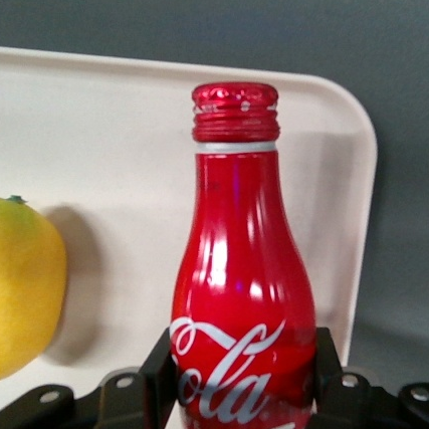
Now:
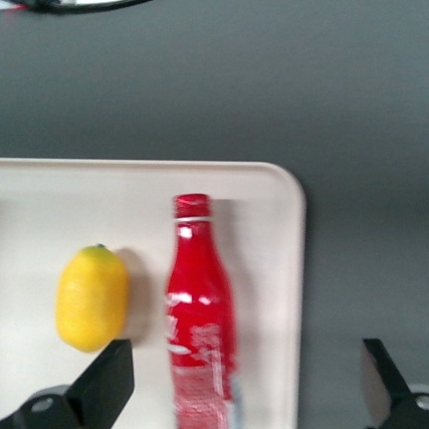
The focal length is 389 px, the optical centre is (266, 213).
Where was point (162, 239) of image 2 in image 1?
[130, 195]
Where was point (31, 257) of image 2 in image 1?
out of view
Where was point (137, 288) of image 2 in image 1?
[84, 272]
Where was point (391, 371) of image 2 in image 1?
on the gripper
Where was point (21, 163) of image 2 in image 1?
out of view
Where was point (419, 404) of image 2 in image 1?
on the gripper
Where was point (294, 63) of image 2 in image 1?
out of view
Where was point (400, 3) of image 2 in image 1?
out of view
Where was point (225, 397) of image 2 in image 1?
out of view
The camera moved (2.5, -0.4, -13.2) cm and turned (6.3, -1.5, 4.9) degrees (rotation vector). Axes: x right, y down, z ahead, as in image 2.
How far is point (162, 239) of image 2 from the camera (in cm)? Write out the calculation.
Same point in image 1: (130, 195)
Lens distortion: small
With the camera's turn undone = (130, 195) rotated by (-6.3, 1.5, -4.9) degrees = (142, 249)
Disparity in x = 142 - 162 = -20 px
Pixels from centre = 142 - 266 = -124 px
Depth = (focal length × move right - pixels from centre × move ahead) / disparity = (389 × 2.5 - (-124) × (-13.2)) / (-20) = (972.5 - 1636.8) / (-20) = -664.3 / (-20) = 33.2 cm
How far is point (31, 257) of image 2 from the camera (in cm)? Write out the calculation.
Same point in image 1: out of view, so can't triangulate
Estimated depth ≈ 34.6 cm
